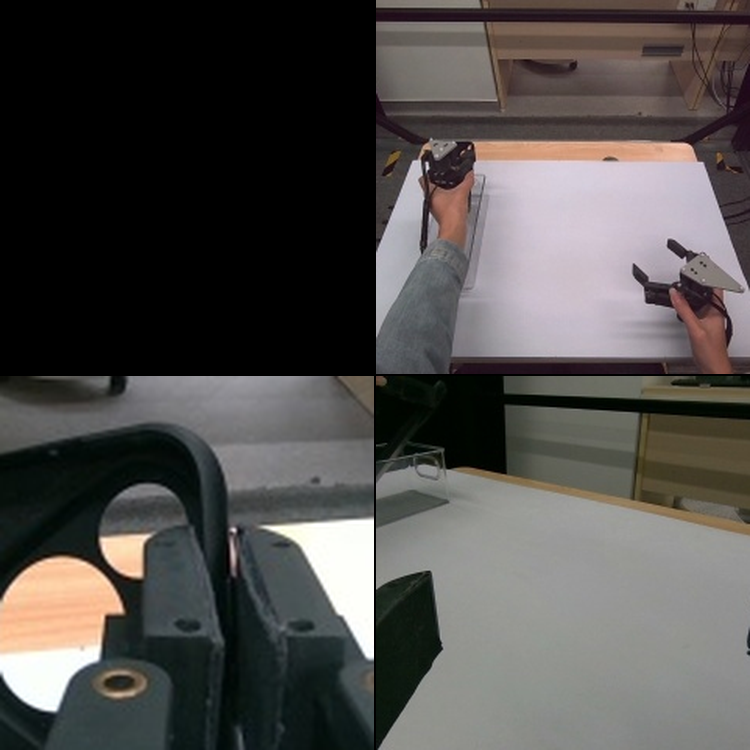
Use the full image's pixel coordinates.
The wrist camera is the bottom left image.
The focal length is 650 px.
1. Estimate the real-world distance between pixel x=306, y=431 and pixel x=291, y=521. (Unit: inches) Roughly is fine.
My estimate is 17 inches.
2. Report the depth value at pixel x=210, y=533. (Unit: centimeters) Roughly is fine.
Somewhere near 9 centimeters.
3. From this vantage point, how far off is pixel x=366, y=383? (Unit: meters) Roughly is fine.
The camera is 1.91 meters from pixel x=366, y=383.
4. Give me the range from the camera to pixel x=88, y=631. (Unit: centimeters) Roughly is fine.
It's about 28 centimeters away.
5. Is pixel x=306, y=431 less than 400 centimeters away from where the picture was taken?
Yes.
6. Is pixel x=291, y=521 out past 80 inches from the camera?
No.
